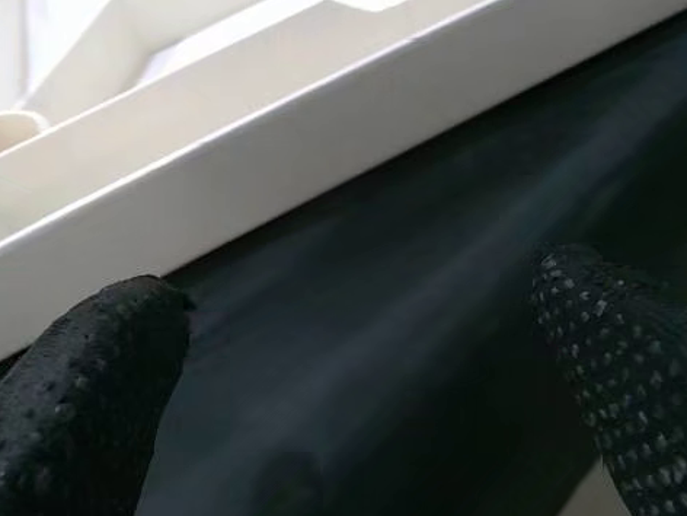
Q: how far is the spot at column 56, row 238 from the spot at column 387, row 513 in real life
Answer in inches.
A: Best guess: 3.7 in.
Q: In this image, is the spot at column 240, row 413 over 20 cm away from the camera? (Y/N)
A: N
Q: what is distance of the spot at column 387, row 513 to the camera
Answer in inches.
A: Its depth is about 4.8 in.
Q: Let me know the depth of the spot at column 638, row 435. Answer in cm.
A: 7.5 cm.
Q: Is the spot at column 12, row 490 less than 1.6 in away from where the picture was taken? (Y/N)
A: N
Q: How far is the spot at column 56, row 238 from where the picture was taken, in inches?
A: Roughly 5.3 in.
